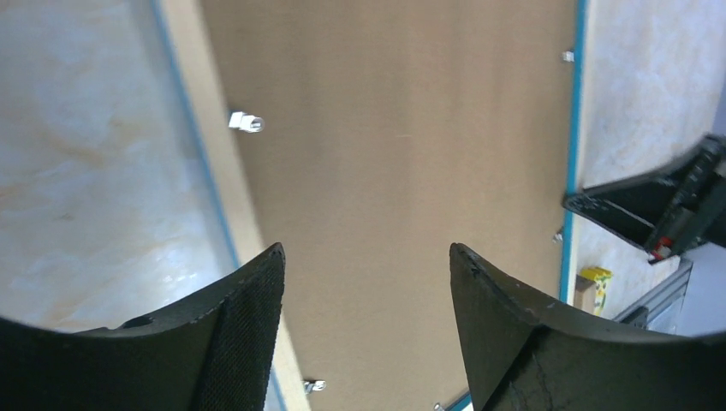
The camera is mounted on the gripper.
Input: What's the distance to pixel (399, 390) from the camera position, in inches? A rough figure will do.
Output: About 12 in
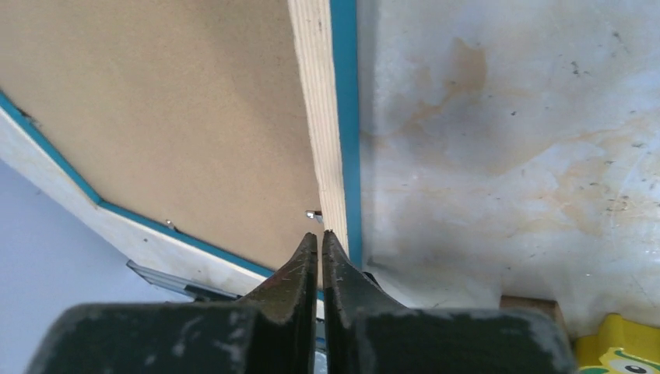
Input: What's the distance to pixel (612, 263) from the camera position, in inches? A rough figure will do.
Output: About 6 in
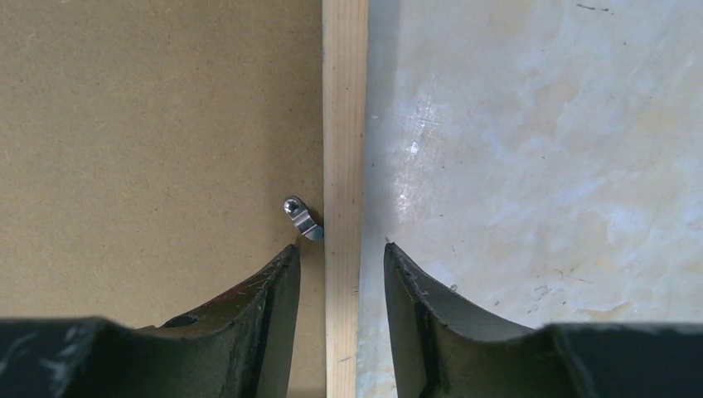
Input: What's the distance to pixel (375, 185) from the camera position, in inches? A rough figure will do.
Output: About 6 in
